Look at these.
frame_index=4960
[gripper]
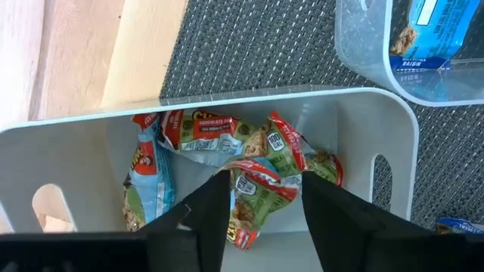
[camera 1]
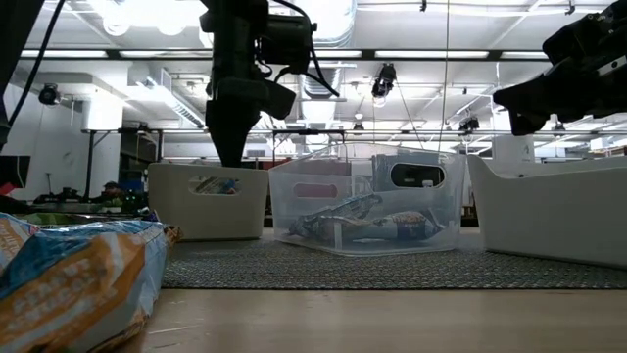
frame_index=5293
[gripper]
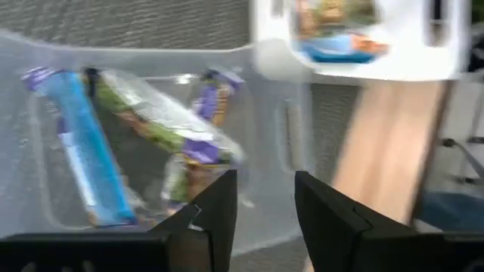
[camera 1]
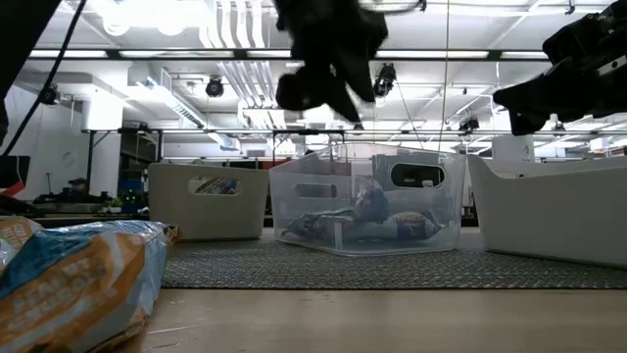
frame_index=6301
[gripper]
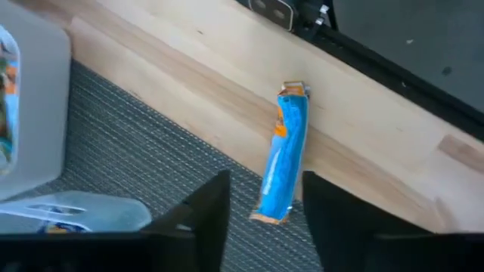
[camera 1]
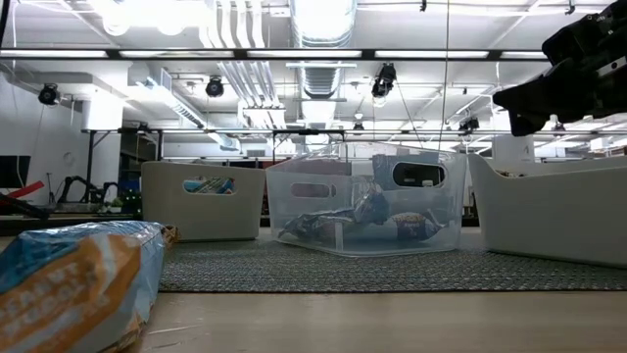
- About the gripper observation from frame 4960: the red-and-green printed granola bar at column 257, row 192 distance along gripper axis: 1.4 centimetres
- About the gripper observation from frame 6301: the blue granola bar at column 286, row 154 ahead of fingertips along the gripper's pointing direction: 9.5 centimetres
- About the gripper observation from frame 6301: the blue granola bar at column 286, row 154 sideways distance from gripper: Right: 2.5 centimetres
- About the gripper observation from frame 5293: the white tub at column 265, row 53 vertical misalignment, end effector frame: Up: 5.2 centimetres
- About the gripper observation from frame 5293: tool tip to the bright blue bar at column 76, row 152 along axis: 5.1 centimetres
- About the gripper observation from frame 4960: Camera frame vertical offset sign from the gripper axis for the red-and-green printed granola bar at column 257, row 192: Down
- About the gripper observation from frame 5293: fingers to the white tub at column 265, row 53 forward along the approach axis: 13.6 centimetres
